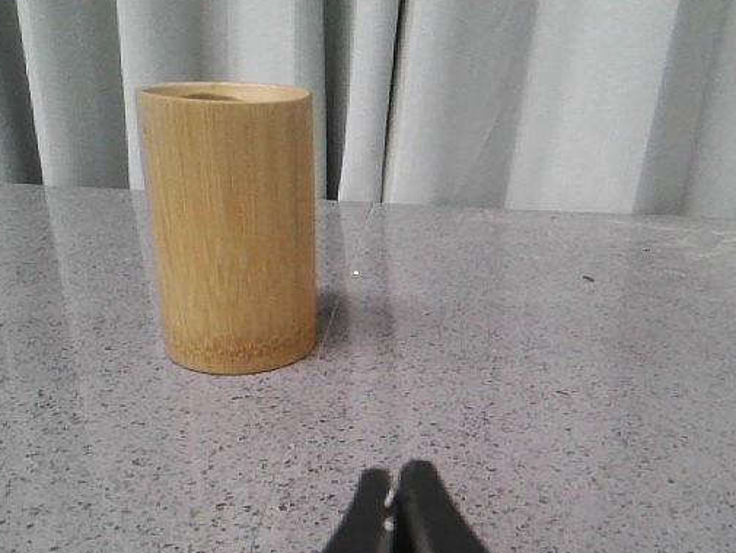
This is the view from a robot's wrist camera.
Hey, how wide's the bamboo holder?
about 0.076 m
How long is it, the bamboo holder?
about 0.147 m
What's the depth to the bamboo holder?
about 0.320 m
